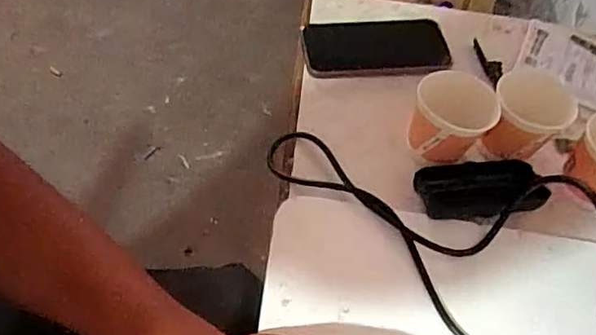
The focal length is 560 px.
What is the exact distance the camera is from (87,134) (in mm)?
1346

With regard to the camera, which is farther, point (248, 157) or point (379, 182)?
point (248, 157)

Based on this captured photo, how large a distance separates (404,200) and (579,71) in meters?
0.279

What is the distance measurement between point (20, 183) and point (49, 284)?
0.074 metres

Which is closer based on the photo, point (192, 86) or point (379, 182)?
point (379, 182)

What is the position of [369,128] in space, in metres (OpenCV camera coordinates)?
(0.070, -0.039, 0.565)

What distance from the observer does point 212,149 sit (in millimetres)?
1329

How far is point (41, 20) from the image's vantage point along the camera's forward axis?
4.877ft

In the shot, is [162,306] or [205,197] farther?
[205,197]

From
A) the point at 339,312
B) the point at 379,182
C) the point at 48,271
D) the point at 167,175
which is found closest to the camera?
the point at 48,271

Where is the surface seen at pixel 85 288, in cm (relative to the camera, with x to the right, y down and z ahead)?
(-14.9, 8.5, 38.5)

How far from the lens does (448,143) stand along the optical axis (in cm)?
52.5

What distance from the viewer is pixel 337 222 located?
1.590 feet

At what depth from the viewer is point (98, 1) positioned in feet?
5.119

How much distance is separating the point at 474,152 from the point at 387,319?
0.602 ft

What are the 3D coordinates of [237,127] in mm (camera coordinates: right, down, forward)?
(-150, -99, 1384)

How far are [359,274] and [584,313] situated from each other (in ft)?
0.594

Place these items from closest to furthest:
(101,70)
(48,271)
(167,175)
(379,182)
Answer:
(48,271)
(379,182)
(167,175)
(101,70)

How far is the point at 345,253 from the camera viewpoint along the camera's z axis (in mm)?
471

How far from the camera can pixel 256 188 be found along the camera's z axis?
1303mm

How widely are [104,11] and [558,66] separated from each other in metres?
1.273

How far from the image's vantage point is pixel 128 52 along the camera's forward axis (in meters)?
1.490

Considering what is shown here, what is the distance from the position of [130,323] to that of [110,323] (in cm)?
1.6
